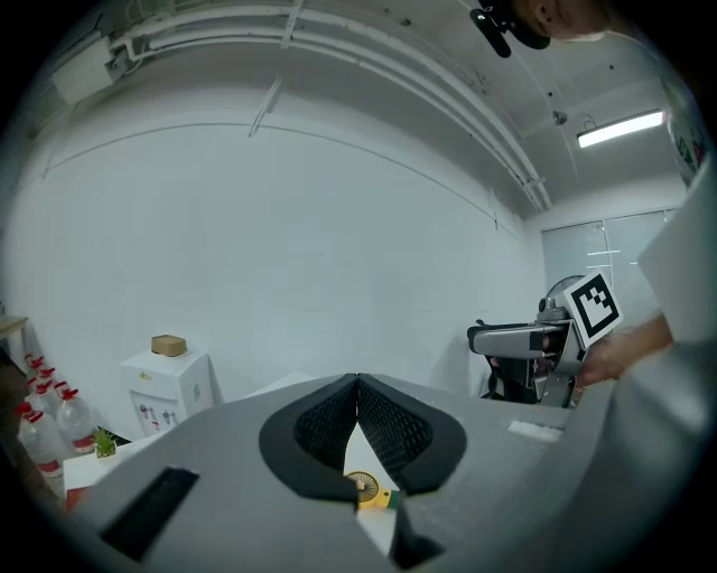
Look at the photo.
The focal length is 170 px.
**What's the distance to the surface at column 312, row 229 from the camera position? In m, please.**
Its depth is about 0.866 m.

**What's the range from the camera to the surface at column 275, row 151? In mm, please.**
The surface at column 275, row 151 sits about 780 mm away.

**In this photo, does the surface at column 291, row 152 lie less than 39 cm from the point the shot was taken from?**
no

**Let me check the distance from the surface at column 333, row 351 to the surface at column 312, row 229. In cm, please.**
Around 67.6 cm.

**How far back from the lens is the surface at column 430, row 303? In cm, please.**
I'd say 117.7 cm.

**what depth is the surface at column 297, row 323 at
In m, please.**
Roughly 0.825 m.

